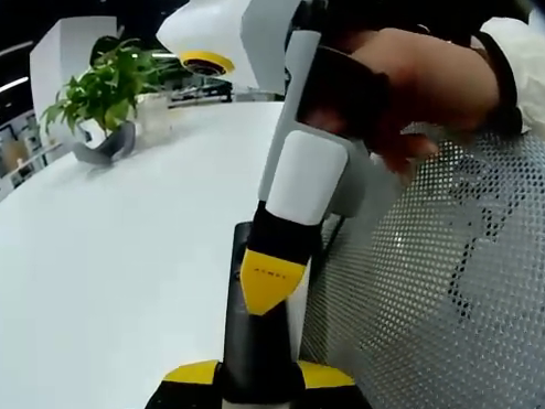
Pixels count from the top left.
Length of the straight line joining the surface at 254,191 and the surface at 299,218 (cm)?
That's roughly 19.9 cm.
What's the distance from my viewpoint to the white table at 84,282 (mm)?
Depth: 153 mm.
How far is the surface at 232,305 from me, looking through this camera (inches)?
Around 5.0 in.
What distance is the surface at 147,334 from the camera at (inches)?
It's 4.7 in away.
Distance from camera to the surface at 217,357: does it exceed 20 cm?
No.
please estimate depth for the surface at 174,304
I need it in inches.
Roughly 5.6 in from the viewpoint.
